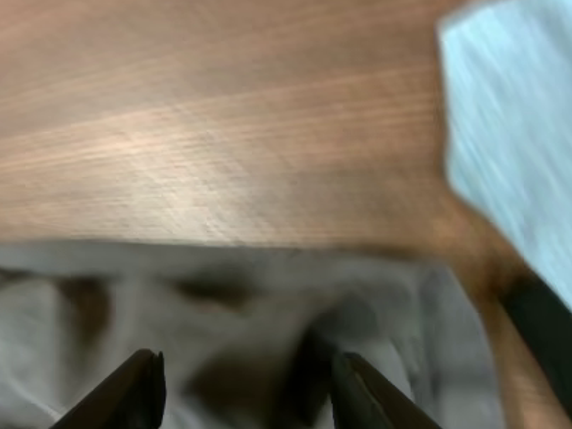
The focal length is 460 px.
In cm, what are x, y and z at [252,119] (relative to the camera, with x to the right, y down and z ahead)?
(-1.4, -3.8, 18.2)

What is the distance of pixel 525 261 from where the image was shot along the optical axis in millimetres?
145

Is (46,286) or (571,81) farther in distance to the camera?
(46,286)

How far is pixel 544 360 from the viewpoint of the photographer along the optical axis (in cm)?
13.9

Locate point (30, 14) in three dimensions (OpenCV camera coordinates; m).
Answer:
(-0.138, -0.108, 0.234)

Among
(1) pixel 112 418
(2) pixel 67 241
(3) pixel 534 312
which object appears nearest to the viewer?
(1) pixel 112 418

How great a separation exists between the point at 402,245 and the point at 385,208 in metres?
0.014

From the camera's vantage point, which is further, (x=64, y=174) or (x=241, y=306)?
(x=64, y=174)

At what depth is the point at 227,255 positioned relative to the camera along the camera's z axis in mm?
181

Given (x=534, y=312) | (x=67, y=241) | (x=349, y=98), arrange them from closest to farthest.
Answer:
(x=534, y=312)
(x=349, y=98)
(x=67, y=241)

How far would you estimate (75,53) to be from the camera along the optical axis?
221mm

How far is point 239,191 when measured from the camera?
0.605 ft

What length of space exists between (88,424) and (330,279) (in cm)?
11.2

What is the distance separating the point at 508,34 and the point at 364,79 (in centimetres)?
4.6

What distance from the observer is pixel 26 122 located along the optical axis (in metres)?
0.236

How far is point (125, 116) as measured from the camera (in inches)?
8.19

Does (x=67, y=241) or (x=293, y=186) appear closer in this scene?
(x=293, y=186)

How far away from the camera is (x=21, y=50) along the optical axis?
0.237 metres

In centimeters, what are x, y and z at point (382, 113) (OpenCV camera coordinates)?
(3.3, -3.5, 16.2)

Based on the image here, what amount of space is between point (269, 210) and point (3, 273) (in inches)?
6.37

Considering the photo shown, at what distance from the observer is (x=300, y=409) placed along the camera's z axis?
169mm

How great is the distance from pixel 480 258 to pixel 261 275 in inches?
2.97

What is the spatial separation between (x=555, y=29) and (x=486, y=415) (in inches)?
4.65
